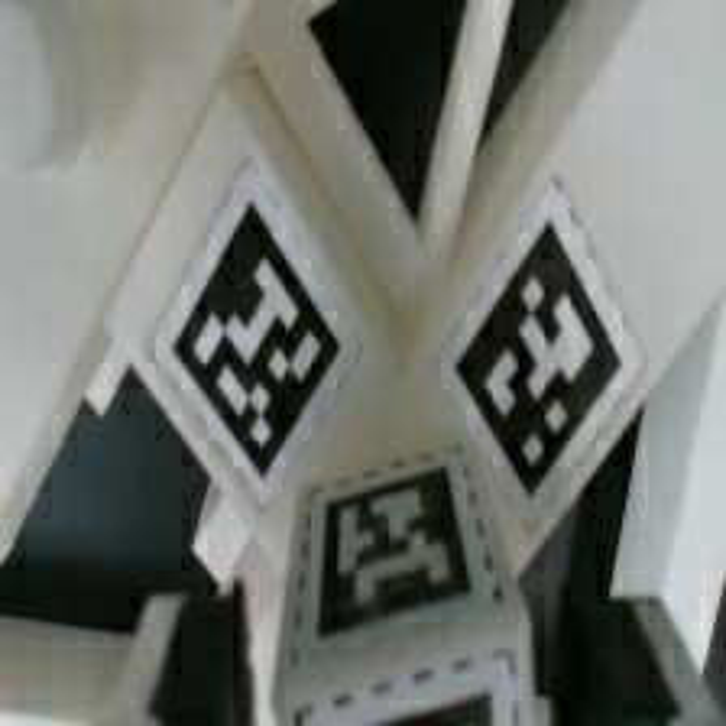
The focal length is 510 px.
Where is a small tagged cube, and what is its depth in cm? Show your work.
Location: (403, 604)
Endpoints: (290, 586), (513, 586)
Apparent span = 513 - 290 = 223 px
Actual span ≈ 3.0 cm
Distance from the camera = focal length · actual span / apparent span = 510 · 3.0 / 223 = 6.9 cm
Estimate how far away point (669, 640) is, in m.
0.074
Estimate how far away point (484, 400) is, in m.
0.087
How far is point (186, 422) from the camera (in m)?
0.087
